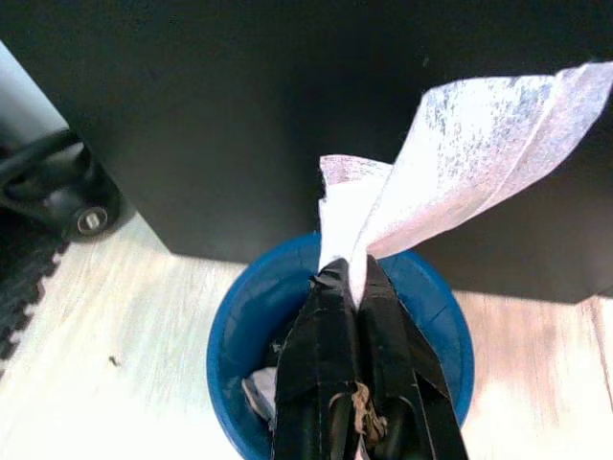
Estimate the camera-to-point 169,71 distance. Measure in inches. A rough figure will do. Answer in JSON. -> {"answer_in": 14}
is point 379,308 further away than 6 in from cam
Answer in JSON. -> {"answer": false}
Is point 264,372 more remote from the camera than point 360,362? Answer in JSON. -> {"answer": true}
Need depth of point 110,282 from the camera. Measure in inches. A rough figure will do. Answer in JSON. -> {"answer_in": 28}
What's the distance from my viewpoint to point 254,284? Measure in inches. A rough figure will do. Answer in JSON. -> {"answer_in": 18}
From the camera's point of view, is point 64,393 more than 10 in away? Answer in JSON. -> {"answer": true}
